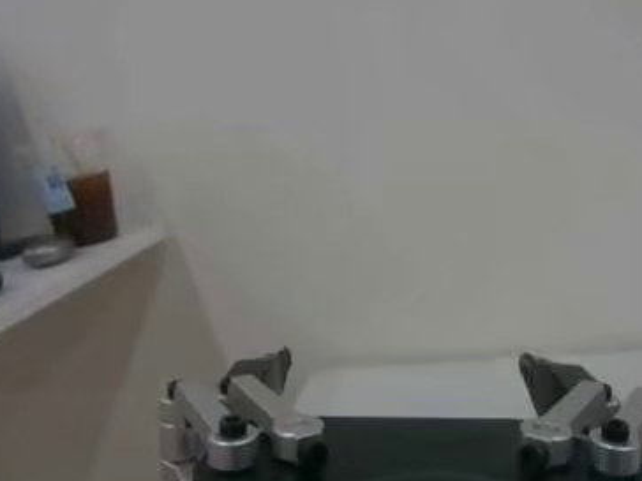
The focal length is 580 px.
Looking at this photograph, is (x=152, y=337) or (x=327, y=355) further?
(x=152, y=337)

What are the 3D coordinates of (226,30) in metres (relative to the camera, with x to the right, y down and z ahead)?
(-0.105, -0.237, 0.663)

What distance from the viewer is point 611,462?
0.14 meters

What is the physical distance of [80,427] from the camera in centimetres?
88.8

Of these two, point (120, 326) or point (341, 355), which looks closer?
point (341, 355)

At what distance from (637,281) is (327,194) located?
361 millimetres

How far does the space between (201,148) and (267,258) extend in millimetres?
153

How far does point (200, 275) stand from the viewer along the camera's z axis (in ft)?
2.49

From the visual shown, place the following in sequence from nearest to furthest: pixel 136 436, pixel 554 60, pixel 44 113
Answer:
pixel 554 60 → pixel 44 113 → pixel 136 436

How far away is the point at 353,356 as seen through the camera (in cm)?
72.4

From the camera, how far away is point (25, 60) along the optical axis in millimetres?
747

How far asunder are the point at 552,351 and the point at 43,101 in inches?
27.15

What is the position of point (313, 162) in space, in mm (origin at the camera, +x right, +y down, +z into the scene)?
(-7, -90, 675)

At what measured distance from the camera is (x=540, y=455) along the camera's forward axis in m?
0.15

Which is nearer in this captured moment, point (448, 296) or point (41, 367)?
point (448, 296)

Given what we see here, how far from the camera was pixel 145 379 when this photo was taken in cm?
83.0

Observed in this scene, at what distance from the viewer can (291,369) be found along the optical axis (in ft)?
2.48

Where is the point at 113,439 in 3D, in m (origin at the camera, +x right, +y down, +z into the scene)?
(-0.294, 0.285, 0.876)

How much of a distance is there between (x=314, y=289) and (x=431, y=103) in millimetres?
264

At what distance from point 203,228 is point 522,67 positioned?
16.58 inches

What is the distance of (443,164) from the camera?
2.069ft

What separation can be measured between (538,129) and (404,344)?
0.30 meters

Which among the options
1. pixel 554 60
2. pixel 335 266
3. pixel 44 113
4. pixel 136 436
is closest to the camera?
pixel 554 60
